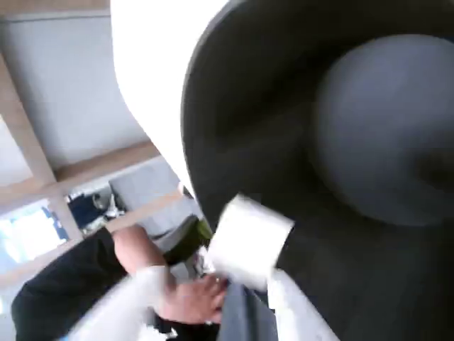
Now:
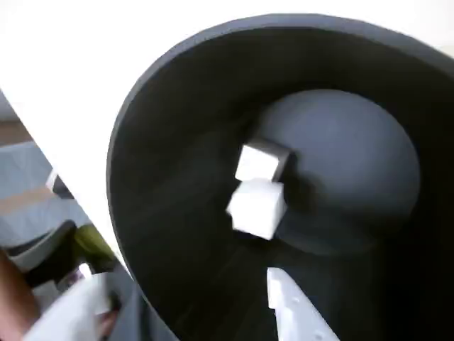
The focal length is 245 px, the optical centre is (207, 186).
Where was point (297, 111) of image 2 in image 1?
[357, 64]
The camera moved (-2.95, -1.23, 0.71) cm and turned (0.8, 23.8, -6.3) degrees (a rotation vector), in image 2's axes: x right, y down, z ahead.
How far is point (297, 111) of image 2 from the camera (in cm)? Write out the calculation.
Match in image 1: (357, 64)
Lens distortion: small
With the camera's turn undone = (357, 64) rotated by (-0.8, -23.8, 6.3) degrees = (250, 95)
Shift in x = 250 − 297 = -47 px
Pixels from centre = 250 − 207 = 43 px
Depth = (focal length × move right − pixels from centre × move ahead) / shift = (245 × (-2.95) − 43 × 0.71) / (-47) = (-722.75 − 30.53) / (-47) = -753.28 / (-47) = 16.0 cm
